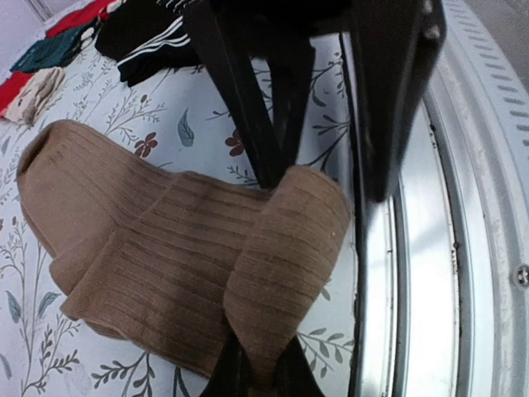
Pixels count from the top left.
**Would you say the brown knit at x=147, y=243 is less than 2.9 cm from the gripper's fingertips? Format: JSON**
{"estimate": false}

